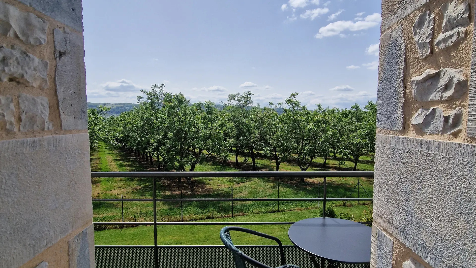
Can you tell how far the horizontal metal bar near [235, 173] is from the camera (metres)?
roughly 2.103 m
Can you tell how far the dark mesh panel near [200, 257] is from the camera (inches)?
roughly 93.0 in
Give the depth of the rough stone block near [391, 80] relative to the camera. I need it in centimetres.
roughly 122.3 cm
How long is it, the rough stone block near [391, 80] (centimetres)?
roughly 40.4 cm
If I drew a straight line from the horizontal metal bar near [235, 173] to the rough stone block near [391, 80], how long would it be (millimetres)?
roughly 1182 mm
